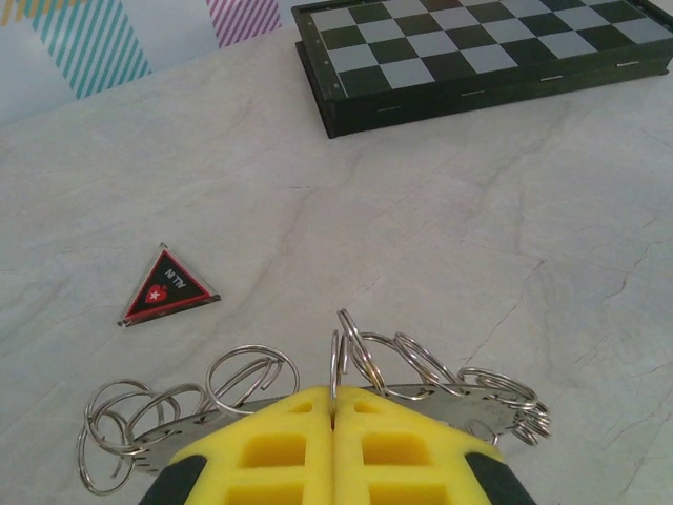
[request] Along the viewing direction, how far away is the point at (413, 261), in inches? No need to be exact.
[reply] 12
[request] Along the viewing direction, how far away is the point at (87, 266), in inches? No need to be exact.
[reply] 12
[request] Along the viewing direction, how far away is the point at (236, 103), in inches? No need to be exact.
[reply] 17
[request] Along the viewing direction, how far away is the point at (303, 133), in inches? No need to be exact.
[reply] 15
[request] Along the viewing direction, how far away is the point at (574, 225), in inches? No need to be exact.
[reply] 12
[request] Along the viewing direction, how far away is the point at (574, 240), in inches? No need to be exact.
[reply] 12
